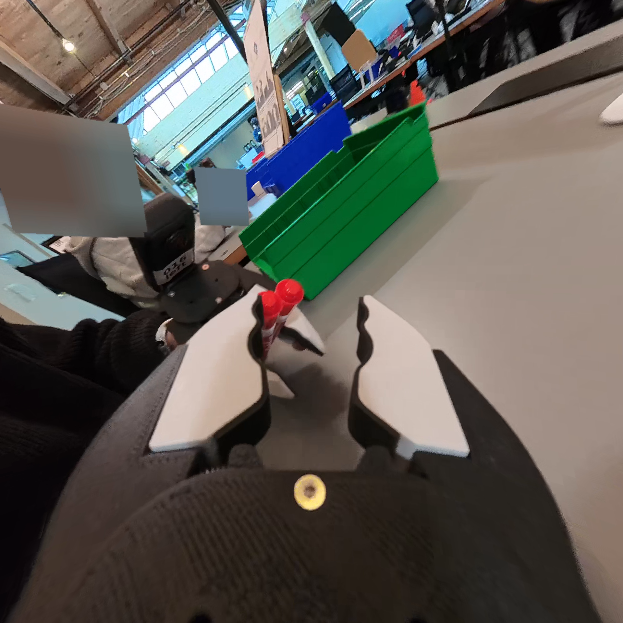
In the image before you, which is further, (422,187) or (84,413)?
(422,187)

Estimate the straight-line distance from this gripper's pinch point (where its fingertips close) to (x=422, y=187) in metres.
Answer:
0.338

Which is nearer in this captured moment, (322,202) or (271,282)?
(271,282)

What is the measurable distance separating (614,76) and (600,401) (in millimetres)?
419

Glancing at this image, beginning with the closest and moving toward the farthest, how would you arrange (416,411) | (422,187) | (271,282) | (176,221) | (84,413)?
(416,411) → (176,221) → (271,282) → (84,413) → (422,187)

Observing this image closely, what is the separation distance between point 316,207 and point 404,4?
6004mm

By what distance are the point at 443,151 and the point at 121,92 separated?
655.1 centimetres

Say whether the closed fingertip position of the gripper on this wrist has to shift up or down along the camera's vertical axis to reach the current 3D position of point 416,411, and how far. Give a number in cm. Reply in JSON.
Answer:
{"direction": "down", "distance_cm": 3.4}

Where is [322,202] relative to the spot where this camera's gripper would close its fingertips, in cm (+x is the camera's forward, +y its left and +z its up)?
(17.6, -1.4, 12.7)

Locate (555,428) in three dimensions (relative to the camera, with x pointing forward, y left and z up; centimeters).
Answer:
(13.7, -12.8, -6.1)

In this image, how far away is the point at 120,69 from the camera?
14.537 ft

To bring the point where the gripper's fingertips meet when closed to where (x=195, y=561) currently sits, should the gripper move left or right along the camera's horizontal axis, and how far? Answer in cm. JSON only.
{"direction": "left", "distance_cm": 1.8}

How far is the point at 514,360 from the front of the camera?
0.170m

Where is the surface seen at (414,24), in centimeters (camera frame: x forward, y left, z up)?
(205.7, -81.1, 225.8)

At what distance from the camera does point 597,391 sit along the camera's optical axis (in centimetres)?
13.7

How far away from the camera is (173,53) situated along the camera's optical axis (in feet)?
15.120

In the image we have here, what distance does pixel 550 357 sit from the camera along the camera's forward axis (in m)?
0.159

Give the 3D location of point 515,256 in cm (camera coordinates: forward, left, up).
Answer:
(22.2, -17.3, 4.7)

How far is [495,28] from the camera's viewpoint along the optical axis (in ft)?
4.656

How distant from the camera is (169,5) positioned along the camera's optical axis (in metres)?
4.330

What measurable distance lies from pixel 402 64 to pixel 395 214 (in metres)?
2.283

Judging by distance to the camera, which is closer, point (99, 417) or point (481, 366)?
point (481, 366)

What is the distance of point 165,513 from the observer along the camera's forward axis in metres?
0.047

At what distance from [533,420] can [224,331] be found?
17.1cm

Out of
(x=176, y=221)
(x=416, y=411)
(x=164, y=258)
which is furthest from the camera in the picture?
(x=164, y=258)

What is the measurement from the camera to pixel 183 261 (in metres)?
0.230

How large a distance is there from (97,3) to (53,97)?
4.751 feet
